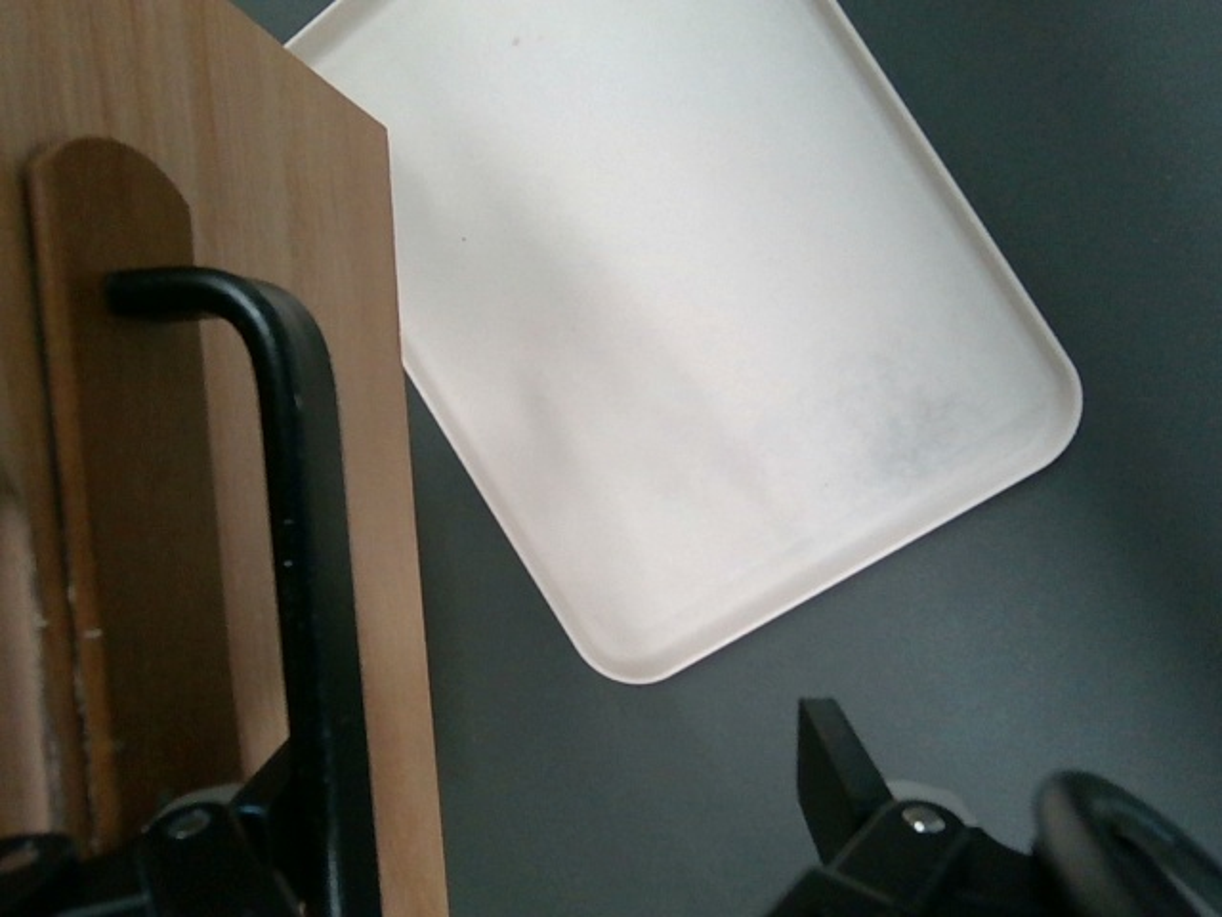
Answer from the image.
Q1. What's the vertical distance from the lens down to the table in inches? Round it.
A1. 14 inches

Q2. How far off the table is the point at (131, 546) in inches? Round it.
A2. 10 inches

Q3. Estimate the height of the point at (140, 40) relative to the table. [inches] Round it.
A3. 10 inches

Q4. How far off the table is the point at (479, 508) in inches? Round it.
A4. 0 inches

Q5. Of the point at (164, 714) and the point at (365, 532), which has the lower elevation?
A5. The point at (365, 532)

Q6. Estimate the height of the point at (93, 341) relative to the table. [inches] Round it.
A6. 10 inches

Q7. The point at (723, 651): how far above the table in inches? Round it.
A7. 0 inches

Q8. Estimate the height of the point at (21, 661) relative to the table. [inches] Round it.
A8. 11 inches

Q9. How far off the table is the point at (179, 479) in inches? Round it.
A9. 10 inches

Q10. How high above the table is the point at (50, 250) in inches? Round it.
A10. 11 inches

